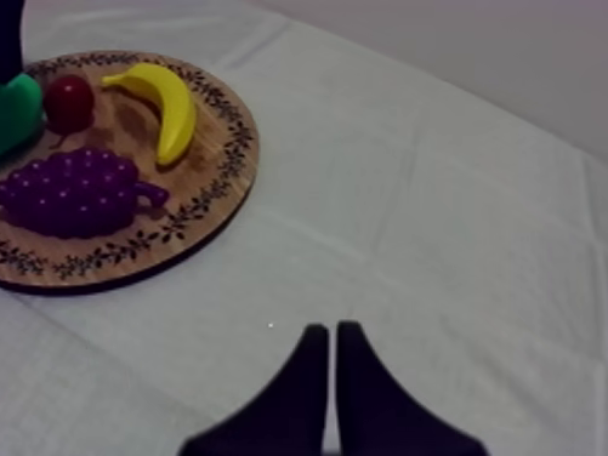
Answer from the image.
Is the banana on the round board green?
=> No, the banana is yellow.
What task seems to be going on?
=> Possibly picking or placing toy fruit
The spot @ (477, 243) from the point at (80, 288), distance, in inches?
=> 12.4 inches
Depth order question: does the point at (80, 288) come after the spot @ (477, 243) going away from the camera?
=> nope
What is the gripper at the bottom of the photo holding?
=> Nothing
Estimate the camera's range to the point at (395, 23). (in inches)
=> 22.6 inches
